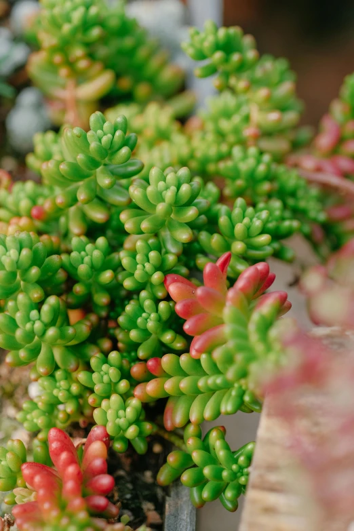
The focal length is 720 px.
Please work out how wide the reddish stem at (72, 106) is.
0.2 inches.
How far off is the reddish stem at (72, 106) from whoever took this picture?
12.1 inches.
